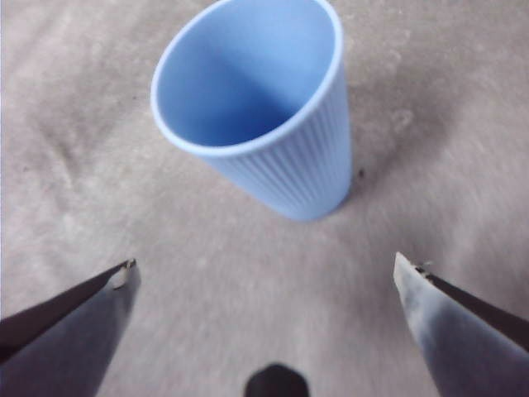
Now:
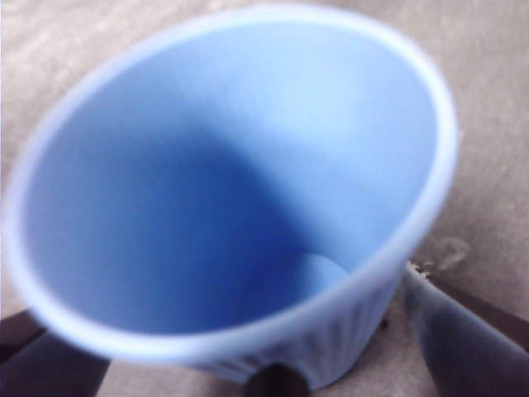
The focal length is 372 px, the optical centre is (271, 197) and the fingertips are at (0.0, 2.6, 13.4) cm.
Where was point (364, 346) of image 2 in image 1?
[348, 185]
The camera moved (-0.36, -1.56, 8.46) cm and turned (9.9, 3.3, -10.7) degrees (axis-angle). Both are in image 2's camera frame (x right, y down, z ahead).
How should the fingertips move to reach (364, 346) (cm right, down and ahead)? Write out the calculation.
In image 1: (348, 185)
Lens distortion: small
Corrected for the turn = (348, 185) rotated by (-9.9, -3.3, 10.7) degrees = (322, 262)
Parallax in y = 262 − 346 = -84 px
Pixels from centre = 262 − 197 = 65 px
Depth = (focal length × move down − pixels from centre × move ahead) ÷ parallax = (372 × (-1.56) − 65 × 8.46) ÷ (-84) = (-580.32 − 549.9) ÷ (-84) = -1130.22 ÷ (-84) = 13.5 cm
Right of the camera = (x − centre x) × depth ÷ focal length = (364 − 271) × 13.5 ÷ 372 = 3.4 cm
Down from the camera = (y − centre y) × depth ÷ focal length = (346 − 197) × 13.5 ÷ 372 = 5.4 cm
Offset = (right, down, depth) − fingertips = (3.4, 5.4, 13.5) − (0.0, 2.6, 13.4) = (3.4, 2.8, 0.1) cm
Between the fingers? no
